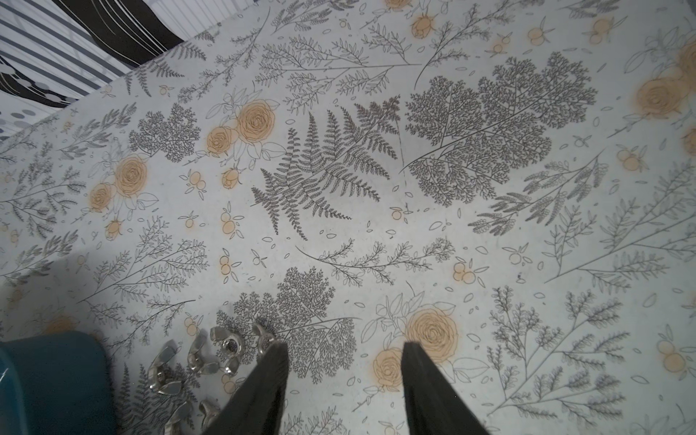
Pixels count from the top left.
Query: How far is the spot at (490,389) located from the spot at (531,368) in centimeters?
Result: Straight line: 3.3 cm.
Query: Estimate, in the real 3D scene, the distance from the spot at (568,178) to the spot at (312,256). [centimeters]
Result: My estimate is 20.9 cm.
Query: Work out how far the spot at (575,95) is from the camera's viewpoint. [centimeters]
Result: 19.1 cm or so.
